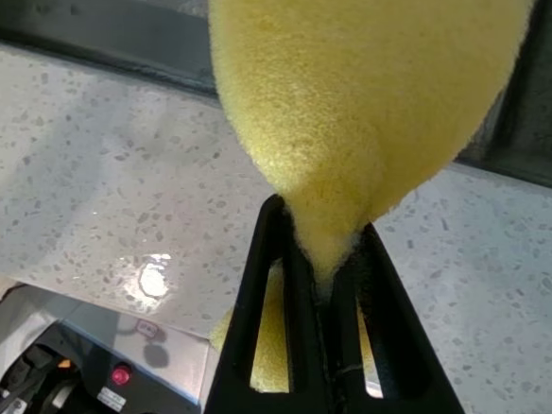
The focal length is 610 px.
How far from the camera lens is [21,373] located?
99.5cm

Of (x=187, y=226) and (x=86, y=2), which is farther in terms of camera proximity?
(x=86, y=2)

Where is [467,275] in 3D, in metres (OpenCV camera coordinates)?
(0.080, 0.029, 0.257)

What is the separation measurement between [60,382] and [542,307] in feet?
2.98

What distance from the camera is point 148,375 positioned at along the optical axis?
96.0 centimetres

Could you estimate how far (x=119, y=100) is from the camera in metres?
0.27

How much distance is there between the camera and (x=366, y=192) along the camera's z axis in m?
0.12

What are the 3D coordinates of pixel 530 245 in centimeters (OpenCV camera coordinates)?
(10.5, 1.6, 25.5)

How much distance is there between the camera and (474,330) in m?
0.26

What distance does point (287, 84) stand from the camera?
0.12 meters

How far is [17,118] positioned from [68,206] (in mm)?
45

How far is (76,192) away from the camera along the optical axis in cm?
27.1

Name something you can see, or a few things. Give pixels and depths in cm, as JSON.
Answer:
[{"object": "sponge", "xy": [357, 54], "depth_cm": 11.7}]

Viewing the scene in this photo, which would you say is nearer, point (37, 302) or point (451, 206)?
point (451, 206)

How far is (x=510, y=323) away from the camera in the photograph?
0.842 feet

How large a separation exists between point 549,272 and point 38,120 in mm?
230

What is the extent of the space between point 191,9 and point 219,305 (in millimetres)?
315

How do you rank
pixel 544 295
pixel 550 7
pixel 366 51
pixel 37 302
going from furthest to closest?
pixel 37 302 → pixel 550 7 → pixel 544 295 → pixel 366 51
